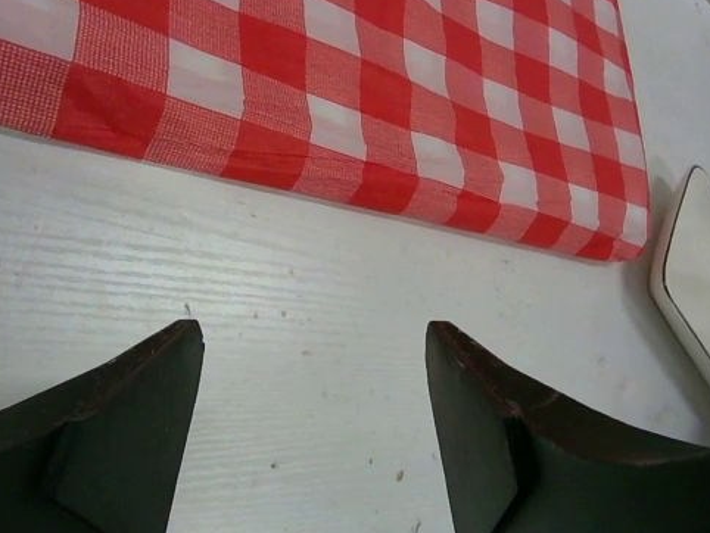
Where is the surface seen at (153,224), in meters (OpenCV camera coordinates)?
(-0.077, -0.016, 0.218)

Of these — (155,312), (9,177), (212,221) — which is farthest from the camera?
(212,221)

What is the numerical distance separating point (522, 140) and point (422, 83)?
0.082 meters

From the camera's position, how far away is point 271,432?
0.236 m

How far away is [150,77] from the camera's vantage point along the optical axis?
7.99 inches

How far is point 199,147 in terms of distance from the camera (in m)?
0.220

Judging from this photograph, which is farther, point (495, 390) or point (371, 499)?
point (371, 499)

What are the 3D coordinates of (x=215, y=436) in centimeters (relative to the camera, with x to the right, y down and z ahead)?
(-5.4, 6.6, 22.1)

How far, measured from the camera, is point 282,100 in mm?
241

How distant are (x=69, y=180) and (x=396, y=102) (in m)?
0.158

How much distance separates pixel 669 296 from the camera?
441 millimetres

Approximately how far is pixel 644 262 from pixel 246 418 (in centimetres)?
36.5

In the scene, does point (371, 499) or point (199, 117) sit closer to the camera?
point (199, 117)

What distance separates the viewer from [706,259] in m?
0.541

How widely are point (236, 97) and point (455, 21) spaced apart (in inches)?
6.90

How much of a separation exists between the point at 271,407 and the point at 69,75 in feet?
0.472

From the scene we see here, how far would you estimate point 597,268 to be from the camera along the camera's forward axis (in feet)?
1.360

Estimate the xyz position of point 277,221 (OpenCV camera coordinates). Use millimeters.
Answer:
(-34, -20, 253)

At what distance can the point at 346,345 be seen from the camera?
266mm

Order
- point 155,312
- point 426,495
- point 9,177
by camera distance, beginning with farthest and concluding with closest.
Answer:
point 426,495 > point 155,312 > point 9,177

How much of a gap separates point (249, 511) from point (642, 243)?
1.096ft

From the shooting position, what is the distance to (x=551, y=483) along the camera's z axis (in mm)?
69

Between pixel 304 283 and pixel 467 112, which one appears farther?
pixel 467 112
